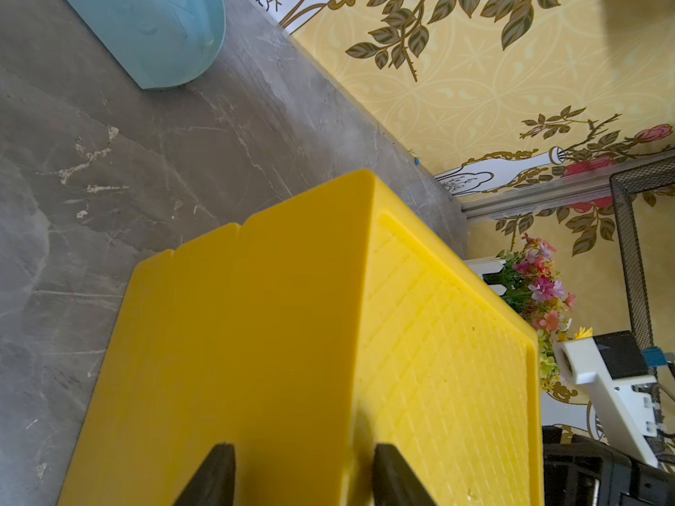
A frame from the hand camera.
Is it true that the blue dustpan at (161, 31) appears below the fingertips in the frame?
no
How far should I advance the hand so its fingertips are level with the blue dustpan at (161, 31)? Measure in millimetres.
284 millimetres
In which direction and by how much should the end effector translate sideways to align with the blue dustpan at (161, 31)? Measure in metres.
left 0.117 metres
